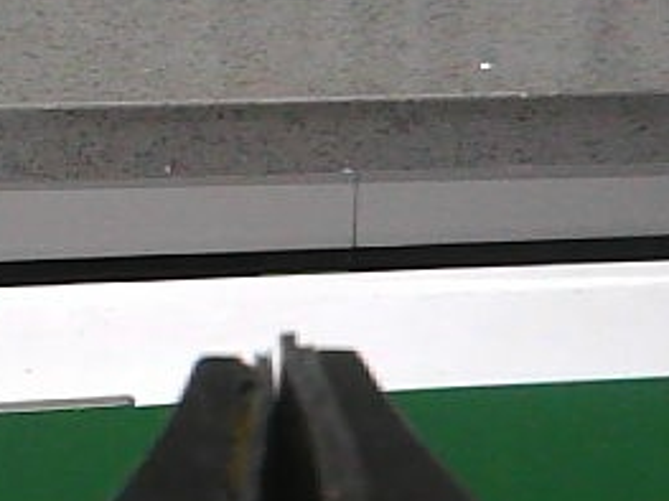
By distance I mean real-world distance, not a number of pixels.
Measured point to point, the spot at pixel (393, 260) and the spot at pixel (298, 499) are 20.5 inches apart.
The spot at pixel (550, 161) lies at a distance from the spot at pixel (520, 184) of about 0.8 inches.
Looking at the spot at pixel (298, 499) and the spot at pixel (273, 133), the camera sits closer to the spot at pixel (298, 499).
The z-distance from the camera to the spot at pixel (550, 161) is 23.5 inches.
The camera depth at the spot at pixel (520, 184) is 23.9 inches.
